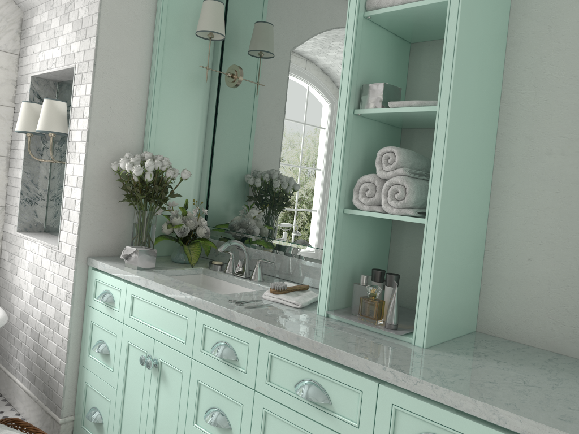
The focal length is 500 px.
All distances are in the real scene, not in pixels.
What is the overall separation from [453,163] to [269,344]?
3.12ft

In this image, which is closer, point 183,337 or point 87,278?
point 183,337

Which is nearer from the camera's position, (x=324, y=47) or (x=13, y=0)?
(x=324, y=47)

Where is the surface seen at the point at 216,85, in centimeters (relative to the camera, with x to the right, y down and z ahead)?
(-49, -73, 333)

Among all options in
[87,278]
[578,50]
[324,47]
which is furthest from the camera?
[87,278]

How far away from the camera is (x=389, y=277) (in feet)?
6.58

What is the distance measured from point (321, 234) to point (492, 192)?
0.92 metres

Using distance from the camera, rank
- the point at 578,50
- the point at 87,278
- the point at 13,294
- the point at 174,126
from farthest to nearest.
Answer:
the point at 13,294, the point at 174,126, the point at 87,278, the point at 578,50

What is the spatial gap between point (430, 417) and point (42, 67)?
3186mm

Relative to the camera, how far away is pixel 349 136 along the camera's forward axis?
207 centimetres

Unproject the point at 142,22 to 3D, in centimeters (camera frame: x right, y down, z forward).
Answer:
(-89, -105, 304)

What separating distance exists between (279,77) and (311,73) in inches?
9.7

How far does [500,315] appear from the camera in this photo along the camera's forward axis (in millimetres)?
2019

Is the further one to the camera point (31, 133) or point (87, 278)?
point (31, 133)

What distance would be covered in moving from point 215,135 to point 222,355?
66.6 inches

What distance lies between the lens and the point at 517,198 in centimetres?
200

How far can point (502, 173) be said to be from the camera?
2.05m

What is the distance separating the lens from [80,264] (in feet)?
9.46

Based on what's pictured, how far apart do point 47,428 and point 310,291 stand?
1.91 meters

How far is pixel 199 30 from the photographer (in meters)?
3.00

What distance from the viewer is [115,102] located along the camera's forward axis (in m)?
2.95

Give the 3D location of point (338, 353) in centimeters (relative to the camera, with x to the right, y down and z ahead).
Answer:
(16, 52, 166)

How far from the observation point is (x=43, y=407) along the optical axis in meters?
3.01
